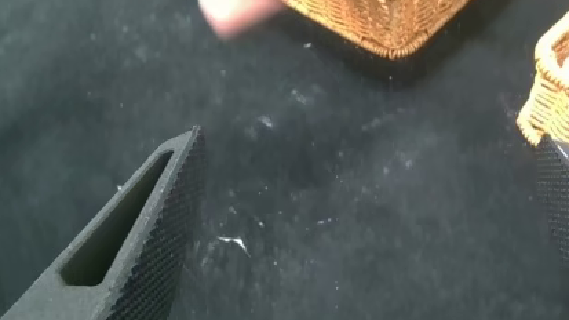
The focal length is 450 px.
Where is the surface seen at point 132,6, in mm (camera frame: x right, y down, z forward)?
(-164, -169, 515)

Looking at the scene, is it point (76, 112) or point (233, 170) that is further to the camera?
point (76, 112)

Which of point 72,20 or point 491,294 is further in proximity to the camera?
point 72,20

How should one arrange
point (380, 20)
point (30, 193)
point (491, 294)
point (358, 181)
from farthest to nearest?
1. point (30, 193)
2. point (380, 20)
3. point (358, 181)
4. point (491, 294)

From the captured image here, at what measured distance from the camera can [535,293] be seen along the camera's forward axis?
9.53 inches

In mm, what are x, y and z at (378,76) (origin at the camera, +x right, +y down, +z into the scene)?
(78, -69, 366)

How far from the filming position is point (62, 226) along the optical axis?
1.206 ft

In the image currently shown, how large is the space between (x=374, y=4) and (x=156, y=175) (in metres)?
0.286

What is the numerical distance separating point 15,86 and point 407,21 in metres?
0.394

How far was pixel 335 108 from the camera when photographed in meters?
0.359

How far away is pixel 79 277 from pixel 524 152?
0.290 meters

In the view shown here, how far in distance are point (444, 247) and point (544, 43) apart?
0.140m

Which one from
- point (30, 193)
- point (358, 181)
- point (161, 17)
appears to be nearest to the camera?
point (358, 181)

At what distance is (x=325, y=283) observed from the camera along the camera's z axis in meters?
0.283

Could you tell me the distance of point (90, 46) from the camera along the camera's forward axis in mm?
492

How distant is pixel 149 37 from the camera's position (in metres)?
0.475

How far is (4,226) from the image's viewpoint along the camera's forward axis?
1.263 feet

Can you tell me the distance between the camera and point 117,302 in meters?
0.078

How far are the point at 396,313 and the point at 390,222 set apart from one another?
0.196 feet

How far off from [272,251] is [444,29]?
0.237m

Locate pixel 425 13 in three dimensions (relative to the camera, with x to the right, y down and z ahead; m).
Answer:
(0.114, -0.119, 0.352)

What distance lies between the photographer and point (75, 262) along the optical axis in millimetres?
86

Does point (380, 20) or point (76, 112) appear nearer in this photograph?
point (380, 20)
